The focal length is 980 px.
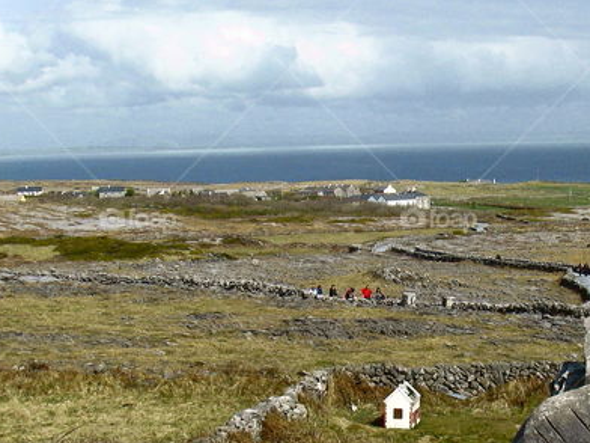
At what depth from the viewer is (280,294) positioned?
53.4 m

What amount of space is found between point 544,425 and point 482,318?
3452 centimetres

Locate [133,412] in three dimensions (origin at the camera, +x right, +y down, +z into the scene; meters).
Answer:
(-3.98, 4.76, 24.53)

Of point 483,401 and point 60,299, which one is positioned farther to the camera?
point 60,299

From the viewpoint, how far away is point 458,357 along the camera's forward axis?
34.0 metres

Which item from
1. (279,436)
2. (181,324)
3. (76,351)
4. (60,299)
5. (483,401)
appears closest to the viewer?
(279,436)

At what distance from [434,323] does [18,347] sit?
17.2 m

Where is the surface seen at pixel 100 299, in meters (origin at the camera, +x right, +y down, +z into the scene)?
(-10.24, 4.22, 53.28)

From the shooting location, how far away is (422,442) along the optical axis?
2247cm

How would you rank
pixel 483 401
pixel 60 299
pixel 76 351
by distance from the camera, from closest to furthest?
pixel 483 401
pixel 76 351
pixel 60 299

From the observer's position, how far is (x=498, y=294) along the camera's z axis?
55.6m

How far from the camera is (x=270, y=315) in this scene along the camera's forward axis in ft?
151

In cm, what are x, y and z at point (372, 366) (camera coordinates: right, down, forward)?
(245, 461, 3055)

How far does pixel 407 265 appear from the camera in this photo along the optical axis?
71.3 meters

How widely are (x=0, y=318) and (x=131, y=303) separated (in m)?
7.78

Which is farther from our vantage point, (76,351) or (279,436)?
(76,351)

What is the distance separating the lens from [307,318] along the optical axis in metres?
44.0

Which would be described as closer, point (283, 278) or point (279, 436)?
point (279, 436)

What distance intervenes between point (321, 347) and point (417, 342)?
386cm

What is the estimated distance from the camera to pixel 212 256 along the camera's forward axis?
252 feet

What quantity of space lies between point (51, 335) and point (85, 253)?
36.9m

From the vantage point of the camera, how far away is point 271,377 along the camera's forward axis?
28.8 metres

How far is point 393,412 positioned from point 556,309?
25.1 metres
